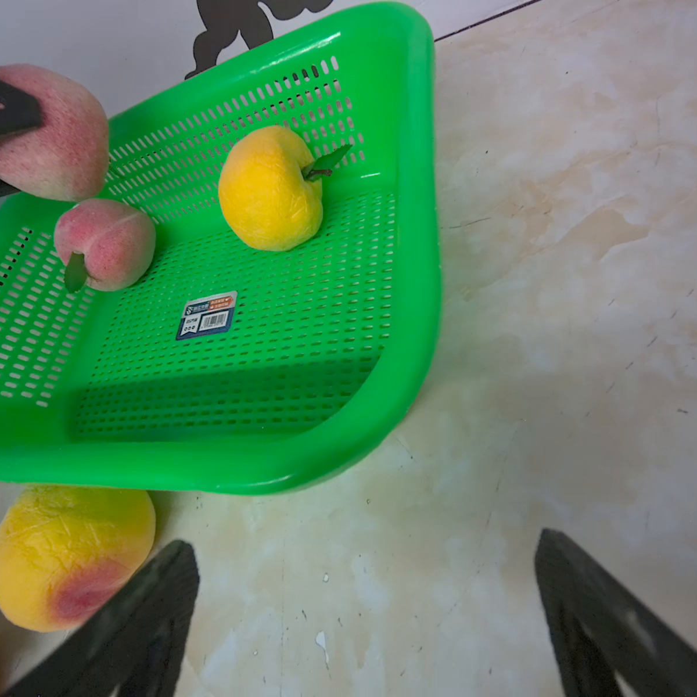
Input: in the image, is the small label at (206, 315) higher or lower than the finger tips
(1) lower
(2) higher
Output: (2)
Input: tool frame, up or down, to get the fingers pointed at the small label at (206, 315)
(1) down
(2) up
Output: (1)
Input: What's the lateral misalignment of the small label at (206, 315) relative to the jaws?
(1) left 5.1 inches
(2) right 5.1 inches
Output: (1)
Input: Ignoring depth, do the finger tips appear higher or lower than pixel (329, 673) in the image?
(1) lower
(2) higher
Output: (2)
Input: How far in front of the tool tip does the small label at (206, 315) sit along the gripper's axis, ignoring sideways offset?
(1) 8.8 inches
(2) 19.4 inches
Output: (1)
